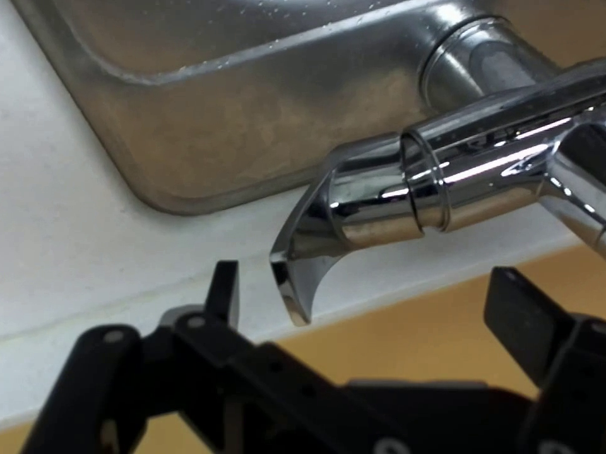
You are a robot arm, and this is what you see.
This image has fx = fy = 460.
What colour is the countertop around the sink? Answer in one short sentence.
The countertop is white.

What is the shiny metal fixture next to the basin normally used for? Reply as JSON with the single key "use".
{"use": "turning on and controlling the flow of water into the sink"}

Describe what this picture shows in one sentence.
A shiny chrome faucet stands beside a metal sink set in a white countertop, with the black jaws of a gripper at the bottom of the view.

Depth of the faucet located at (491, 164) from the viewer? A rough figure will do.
0.19 m

